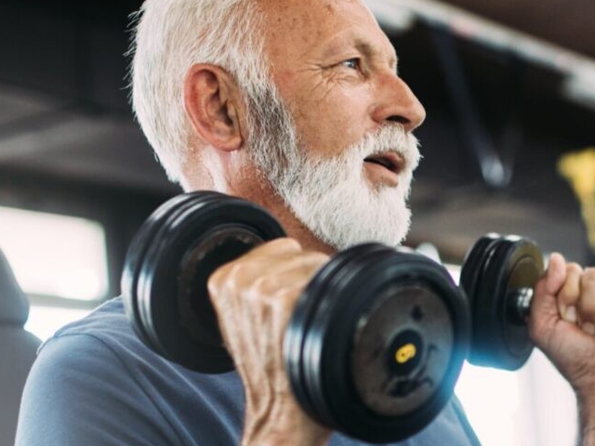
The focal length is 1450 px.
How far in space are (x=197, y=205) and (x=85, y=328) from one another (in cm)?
27

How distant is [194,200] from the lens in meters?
1.13

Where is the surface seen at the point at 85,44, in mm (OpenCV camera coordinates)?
(-802, -683, 5688)

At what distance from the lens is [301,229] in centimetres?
149

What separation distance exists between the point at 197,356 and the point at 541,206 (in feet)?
22.4

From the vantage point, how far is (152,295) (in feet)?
3.63

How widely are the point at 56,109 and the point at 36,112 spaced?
0.38ft

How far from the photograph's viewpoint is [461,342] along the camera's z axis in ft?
3.57

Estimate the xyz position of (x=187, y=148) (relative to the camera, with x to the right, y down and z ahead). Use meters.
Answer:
(-0.12, -0.08, 1.57)

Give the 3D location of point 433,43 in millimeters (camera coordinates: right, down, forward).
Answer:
(635, -842, 6761)

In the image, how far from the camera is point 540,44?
6.64 m

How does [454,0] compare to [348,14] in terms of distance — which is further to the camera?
[454,0]

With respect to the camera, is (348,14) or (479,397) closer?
(348,14)

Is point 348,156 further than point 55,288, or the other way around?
point 55,288

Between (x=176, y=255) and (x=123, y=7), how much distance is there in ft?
16.2

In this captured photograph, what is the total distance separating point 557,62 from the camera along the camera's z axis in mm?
6944

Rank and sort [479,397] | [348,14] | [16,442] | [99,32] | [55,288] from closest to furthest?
[16,442] < [348,14] < [99,32] < [55,288] < [479,397]

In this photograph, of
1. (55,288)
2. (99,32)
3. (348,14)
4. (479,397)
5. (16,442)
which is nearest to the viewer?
(16,442)

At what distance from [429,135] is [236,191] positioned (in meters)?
5.65

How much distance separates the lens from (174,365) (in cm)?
133

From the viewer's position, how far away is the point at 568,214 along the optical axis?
812 cm

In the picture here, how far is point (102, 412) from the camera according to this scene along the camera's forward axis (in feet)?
4.10

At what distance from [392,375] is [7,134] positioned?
522 cm
